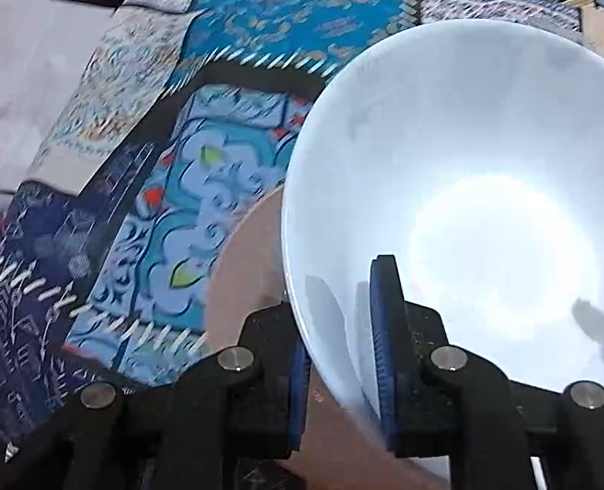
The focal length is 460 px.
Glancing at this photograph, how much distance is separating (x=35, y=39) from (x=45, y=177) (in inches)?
11.00

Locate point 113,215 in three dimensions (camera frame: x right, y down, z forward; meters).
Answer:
(-0.115, -0.014, 0.260)

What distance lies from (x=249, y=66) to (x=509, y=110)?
0.211m

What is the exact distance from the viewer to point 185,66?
344 millimetres

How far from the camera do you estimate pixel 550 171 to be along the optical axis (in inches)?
5.66

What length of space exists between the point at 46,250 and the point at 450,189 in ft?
0.720

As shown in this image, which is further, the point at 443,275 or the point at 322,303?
the point at 443,275

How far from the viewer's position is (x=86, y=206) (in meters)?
0.259

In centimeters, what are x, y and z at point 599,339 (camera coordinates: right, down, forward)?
(9.9, 3.7, 12.9)

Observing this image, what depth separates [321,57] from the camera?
12.14 inches

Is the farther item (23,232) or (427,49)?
(23,232)

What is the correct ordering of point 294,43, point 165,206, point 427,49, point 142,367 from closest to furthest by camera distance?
point 427,49 → point 142,367 → point 165,206 → point 294,43

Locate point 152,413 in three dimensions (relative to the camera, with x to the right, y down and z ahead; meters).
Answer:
(-0.028, 0.032, 0.078)

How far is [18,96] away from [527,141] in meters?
0.506

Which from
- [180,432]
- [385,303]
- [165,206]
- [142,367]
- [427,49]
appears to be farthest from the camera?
[165,206]

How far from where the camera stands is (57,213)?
25.1 centimetres

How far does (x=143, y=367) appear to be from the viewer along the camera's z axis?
0.216 m

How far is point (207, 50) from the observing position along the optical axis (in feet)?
1.031

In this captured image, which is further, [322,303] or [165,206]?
[165,206]

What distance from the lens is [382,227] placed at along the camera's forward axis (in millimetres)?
135

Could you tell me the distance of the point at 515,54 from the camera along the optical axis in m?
0.126

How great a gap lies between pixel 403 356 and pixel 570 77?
0.368ft

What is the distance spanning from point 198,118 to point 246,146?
3.9 cm
